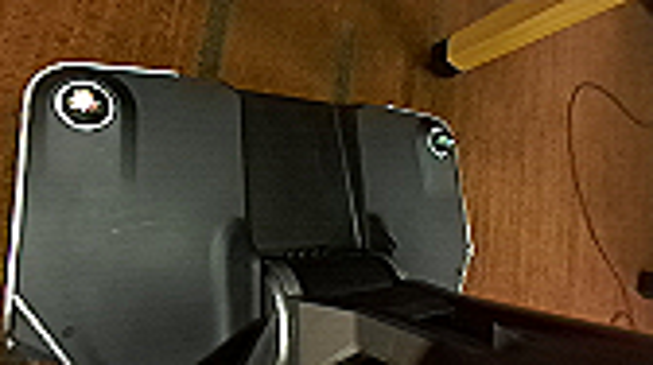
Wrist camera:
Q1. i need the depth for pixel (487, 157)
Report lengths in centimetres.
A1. Roughly 118.0 centimetres from the viewpoint.

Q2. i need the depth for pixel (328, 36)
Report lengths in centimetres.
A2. Roughly 89.6 centimetres from the viewpoint.

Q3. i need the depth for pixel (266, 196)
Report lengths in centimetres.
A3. Roughly 49.9 centimetres from the viewpoint.

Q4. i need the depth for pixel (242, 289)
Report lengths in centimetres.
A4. Roughly 40.4 centimetres from the viewpoint.

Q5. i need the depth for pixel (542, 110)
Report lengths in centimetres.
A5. Roughly 135.9 centimetres from the viewpoint.

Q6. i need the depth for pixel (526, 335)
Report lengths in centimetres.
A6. Roughly 21.2 centimetres from the viewpoint.

